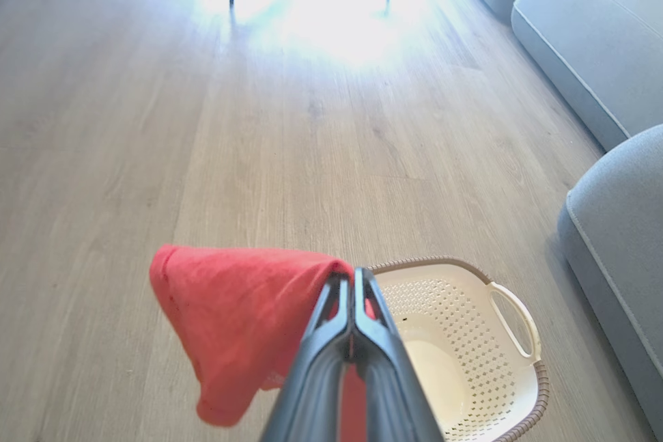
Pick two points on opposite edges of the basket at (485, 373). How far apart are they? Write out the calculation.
True span ≈ 23.3 cm
Edge pixels: (435, 257), (514, 439)
Span in the image = √((514 − 435)² + (439 − 257)²) = 198 px
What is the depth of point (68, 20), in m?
0.85
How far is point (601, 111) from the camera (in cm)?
104.1
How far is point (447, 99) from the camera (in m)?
1.05
